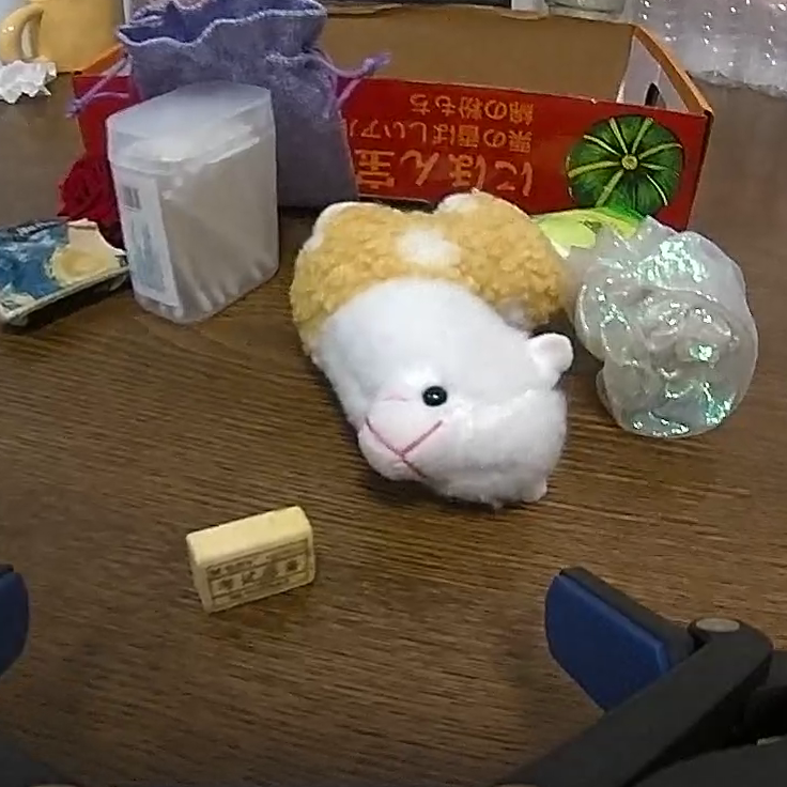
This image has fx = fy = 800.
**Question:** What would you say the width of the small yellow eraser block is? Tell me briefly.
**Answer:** About 1.2 inches across.

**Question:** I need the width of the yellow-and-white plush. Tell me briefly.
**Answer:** I'd put it at 3.1 inches.

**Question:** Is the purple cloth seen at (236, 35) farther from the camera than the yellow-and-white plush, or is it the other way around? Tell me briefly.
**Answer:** The purple cloth is deeper.

